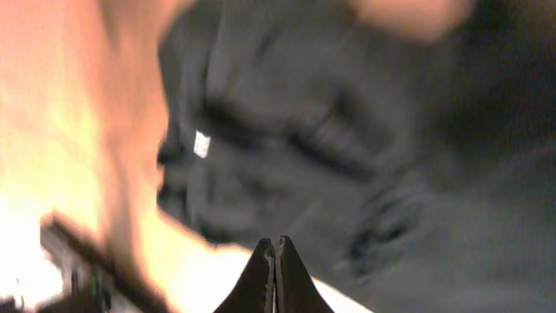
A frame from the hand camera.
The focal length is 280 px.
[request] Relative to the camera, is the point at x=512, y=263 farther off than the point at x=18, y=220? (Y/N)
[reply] N.
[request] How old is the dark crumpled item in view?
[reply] I can't tell its age from a photo.
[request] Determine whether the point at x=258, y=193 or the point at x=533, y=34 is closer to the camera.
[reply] point at x=533, y=34
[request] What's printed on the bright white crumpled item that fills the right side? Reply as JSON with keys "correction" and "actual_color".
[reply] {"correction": "The crumpled item on the right is dark, not bright white, and no print is readable on it.", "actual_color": "dark grey or blackish"}
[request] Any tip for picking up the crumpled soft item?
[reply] Pinch a raised fold, close gently and lift slowly so it doesn't slip or drag.
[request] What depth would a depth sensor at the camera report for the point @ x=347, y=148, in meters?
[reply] 0.191
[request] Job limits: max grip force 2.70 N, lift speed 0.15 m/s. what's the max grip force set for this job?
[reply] The max grip force is 2.70 N.
